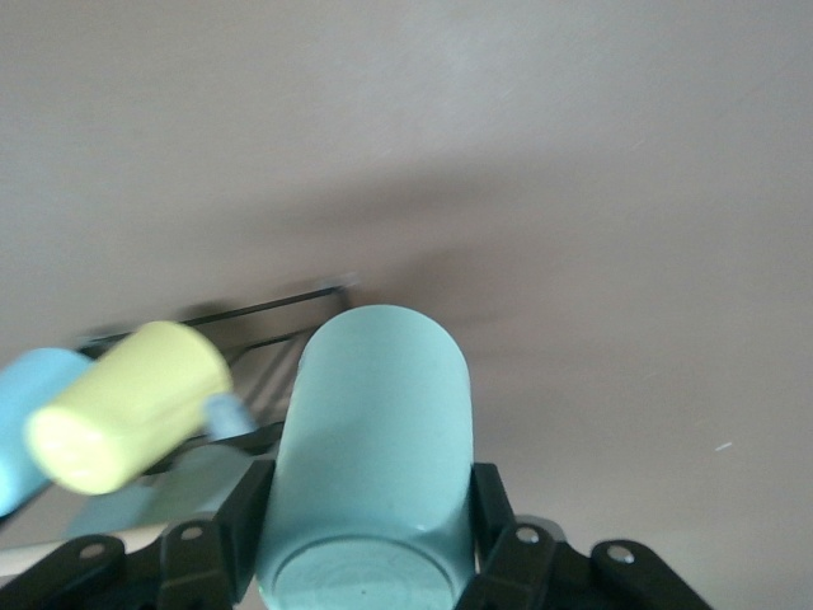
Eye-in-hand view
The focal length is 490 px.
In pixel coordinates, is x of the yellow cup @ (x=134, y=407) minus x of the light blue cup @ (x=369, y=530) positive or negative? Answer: negative
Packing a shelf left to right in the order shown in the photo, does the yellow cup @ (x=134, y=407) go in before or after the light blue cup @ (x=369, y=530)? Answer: before
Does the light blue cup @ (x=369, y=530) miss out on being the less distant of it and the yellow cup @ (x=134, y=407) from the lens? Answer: no
